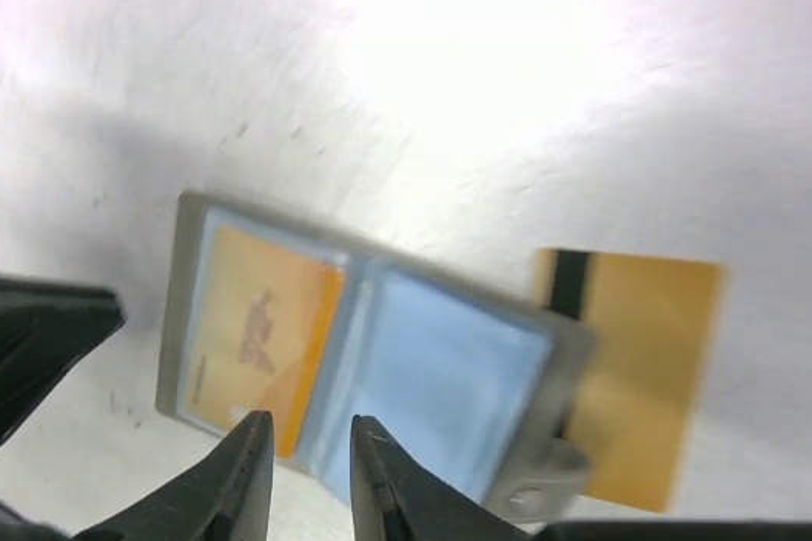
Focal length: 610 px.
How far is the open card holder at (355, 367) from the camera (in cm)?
25.0
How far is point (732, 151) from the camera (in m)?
0.166
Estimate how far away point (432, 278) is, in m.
0.214
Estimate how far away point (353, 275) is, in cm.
22.7
